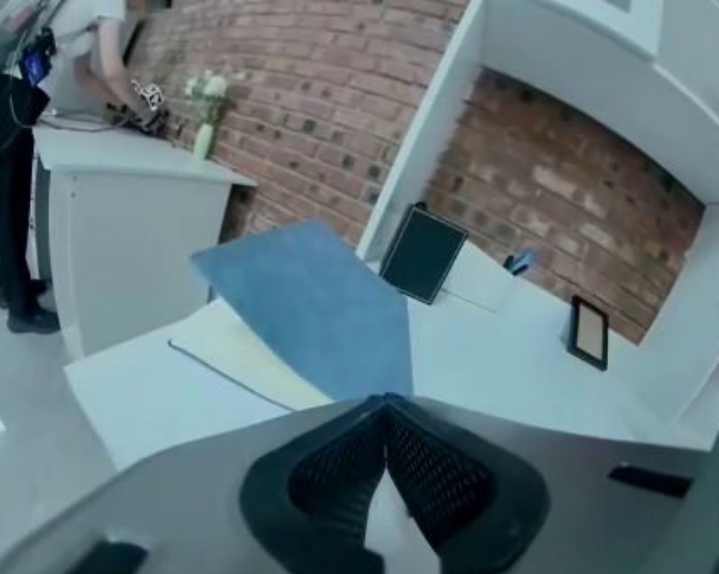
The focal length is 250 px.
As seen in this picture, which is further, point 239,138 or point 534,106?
point 239,138

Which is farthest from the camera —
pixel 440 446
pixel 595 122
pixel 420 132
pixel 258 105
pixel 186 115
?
pixel 186 115

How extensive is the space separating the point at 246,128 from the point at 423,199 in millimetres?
664

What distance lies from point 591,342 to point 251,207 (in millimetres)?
1037

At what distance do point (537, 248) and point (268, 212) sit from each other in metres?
0.803

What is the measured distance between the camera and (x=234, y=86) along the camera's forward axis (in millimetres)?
738

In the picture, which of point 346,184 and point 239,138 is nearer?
point 346,184

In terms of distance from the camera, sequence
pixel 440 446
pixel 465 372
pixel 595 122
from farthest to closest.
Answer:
pixel 595 122, pixel 465 372, pixel 440 446

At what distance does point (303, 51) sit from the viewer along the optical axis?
2.040 ft

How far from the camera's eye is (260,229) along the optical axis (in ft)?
2.718

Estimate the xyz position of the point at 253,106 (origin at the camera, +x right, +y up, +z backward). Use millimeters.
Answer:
(-377, 617, -731)

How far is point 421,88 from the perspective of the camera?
547 millimetres

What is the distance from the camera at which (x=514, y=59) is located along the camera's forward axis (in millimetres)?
354

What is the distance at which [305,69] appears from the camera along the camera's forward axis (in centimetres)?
63.7

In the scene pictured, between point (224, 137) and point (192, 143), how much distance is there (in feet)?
0.668

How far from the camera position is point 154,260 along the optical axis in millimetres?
599

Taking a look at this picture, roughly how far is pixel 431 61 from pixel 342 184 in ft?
1.394

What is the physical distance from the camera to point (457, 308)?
16.18 inches

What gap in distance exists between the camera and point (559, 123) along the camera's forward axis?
1.465 ft

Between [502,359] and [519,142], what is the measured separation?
526 mm

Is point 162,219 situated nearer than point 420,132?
No

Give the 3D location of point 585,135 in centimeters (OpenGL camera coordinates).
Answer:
(55.4, 36.8, -42.9)

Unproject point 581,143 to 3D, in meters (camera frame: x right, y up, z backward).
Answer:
(0.544, 0.346, -0.439)
